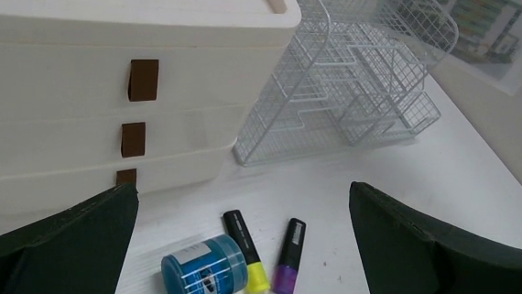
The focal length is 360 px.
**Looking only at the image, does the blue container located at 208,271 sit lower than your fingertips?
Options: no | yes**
yes

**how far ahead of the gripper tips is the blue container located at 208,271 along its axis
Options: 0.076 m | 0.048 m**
0.048 m

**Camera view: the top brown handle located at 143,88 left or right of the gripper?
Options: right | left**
left

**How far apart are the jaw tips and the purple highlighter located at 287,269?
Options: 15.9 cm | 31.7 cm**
31.7 cm

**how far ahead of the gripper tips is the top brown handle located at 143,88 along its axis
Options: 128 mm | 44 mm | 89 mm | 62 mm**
128 mm

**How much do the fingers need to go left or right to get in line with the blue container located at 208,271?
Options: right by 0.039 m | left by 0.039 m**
left by 0.039 m

